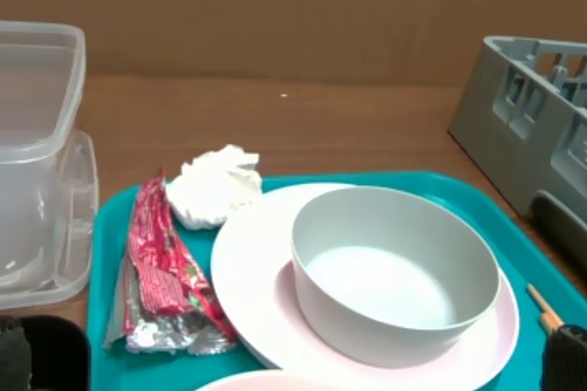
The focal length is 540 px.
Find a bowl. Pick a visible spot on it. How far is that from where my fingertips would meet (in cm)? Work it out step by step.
Where the fingertips would meet: pixel (283, 346), depth ~ 9.5 cm
Bowl: pixel (395, 264), depth ~ 36.1 cm
Ahead = object depth - fingertip depth = 36.1 - 9.5 = 26.6 cm
Right of the fingertips ~ 7.2 cm
Down from the fingertips ~ 3.9 cm
Total distance = sqrt(ahead**2 + right**2 + down**2) = sqrt(26.6**2 + 7.2**2 + 3.9**2) = 27.8 cm
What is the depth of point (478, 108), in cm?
52.8
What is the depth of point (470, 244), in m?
0.328
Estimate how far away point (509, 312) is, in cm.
31.8
